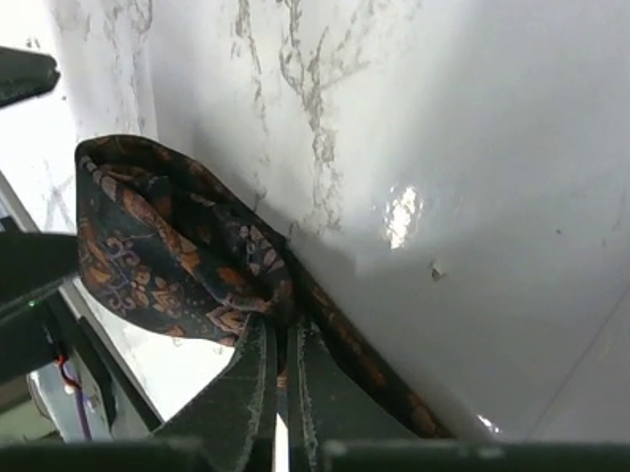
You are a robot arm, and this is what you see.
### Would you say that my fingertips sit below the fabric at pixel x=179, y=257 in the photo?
yes

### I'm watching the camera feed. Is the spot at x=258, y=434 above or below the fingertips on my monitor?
below

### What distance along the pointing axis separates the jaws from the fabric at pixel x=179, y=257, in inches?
approximately 0.5 inches

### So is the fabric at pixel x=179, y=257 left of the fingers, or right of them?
left

